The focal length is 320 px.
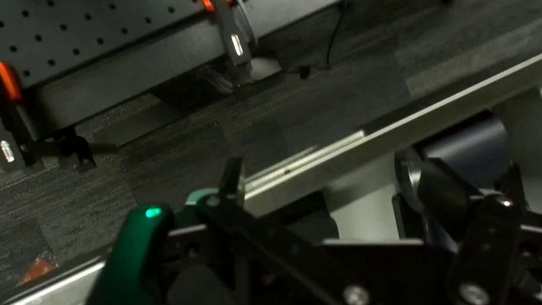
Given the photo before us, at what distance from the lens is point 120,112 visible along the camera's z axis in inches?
41.59

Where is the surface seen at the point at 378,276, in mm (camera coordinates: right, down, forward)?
(27, 32, 82)

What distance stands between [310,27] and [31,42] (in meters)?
0.991

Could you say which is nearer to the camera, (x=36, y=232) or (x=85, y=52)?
(x=85, y=52)

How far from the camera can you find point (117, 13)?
1.142 feet

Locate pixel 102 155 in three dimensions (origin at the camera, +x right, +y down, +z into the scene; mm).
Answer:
(-566, 10, 1092)

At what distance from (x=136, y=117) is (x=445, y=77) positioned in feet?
3.707

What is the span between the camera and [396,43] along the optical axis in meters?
1.214

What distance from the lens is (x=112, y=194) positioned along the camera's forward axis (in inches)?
42.84

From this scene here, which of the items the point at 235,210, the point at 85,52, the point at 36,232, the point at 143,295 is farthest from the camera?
the point at 36,232

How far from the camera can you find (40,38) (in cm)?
34.5

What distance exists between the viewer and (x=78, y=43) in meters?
0.345

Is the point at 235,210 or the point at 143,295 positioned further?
the point at 235,210

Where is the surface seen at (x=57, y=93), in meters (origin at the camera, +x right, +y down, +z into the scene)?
(-0.231, -0.064, 0.354)

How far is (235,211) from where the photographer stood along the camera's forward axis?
0.108m

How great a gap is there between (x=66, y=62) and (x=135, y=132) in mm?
747

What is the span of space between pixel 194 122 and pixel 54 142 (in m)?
0.760

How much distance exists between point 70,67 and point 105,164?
83.0 centimetres

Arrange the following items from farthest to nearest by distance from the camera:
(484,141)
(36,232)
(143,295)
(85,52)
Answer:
1. (36,232)
2. (85,52)
3. (484,141)
4. (143,295)

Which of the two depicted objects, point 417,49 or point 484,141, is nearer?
point 484,141

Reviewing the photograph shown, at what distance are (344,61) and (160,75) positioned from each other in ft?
3.116

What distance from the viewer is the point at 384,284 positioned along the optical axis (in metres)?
0.079

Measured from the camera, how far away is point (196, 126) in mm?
1127
